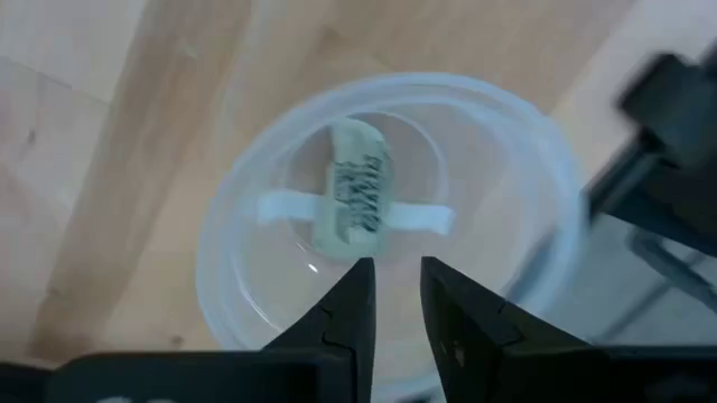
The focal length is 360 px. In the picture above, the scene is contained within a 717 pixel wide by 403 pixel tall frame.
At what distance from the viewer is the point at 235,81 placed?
0.121 metres

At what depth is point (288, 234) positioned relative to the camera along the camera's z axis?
0.152 m

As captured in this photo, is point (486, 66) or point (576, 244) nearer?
point (486, 66)

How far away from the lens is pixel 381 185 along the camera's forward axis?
0.137 m

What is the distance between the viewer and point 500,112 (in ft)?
0.457

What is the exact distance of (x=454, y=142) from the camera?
0.147 m

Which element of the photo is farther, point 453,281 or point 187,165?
point 187,165

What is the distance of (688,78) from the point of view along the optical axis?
14.7 centimetres

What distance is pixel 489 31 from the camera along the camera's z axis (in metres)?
0.128

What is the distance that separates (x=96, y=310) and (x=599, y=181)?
0.233m

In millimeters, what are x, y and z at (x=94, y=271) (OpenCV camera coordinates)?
(-107, 27, 144)

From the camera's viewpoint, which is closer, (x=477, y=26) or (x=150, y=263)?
(x=477, y=26)

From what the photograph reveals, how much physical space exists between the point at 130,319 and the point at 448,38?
0.571 ft

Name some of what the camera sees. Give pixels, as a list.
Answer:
- clear bowl (213, 279)

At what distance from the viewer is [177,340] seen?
0.168 m

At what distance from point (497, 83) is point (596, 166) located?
0.069m

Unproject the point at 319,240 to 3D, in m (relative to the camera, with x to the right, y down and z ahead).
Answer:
(-0.016, 0.014, 0.144)
